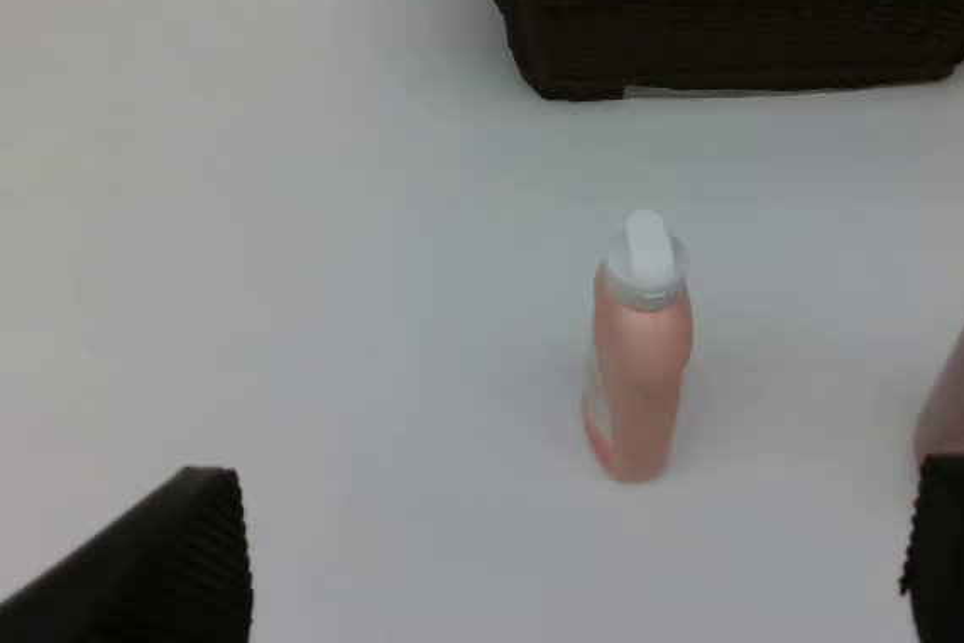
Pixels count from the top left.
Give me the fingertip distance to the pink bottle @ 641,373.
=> 223 millimetres.
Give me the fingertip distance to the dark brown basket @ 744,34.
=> 406 millimetres.
